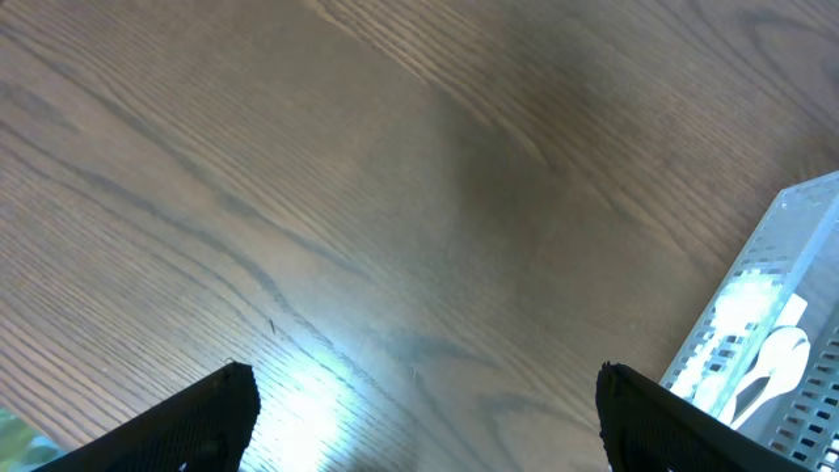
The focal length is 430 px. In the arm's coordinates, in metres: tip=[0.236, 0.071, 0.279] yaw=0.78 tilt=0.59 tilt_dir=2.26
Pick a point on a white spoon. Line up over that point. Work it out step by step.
White spoon: at (784, 379)
Where the gripper would land: (400, 314)
Error right in the picture ≈ 0.341 m
Error up in the picture ≈ -0.053 m
Picture right, in the arm's axes = (cos(yaw), sin(yaw)) = (cos(0.78), sin(0.78)) = (0.711, 0.703)
Picture up, in the arm's axes = (-sin(yaw), cos(yaw)) = (-0.703, 0.711)
Move = error right × picture right + error up × picture up = 0.341 × (0.711, 0.703) + (-0.053) × (-0.703, 0.711) = (0.280, 0.202) m
Goal = tip + move = (0.236, 0.071) + (0.280, 0.202) = (0.516, 0.273) m
Distance to move = √(0.280² + 0.202²) = 0.345 m
Already lined up (within 0.02 m)? 0.345 ≥ 0.02, so no
